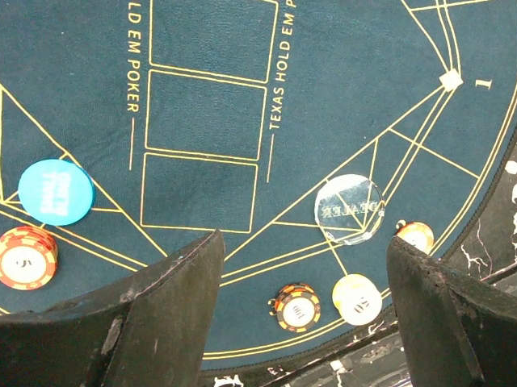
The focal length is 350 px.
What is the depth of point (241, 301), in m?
0.312
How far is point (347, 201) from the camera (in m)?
0.312
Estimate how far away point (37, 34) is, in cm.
23.8
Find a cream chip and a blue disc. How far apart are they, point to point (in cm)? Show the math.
Cream chip: at (357, 299), depth: about 31.7 cm
Blue disc: at (56, 193), depth: about 25.6 cm
Gap across the image: about 25.1 cm
Depth gap = 31.7 - 25.6 = 6.1 cm
Straight-line distance = sqrt(gap across the image^2 + depth gap^2) = sqrt(25.1^2 + 6.1^2) = 25.8 cm
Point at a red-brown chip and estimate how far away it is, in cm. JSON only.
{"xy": [23, 256], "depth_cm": 25.2}
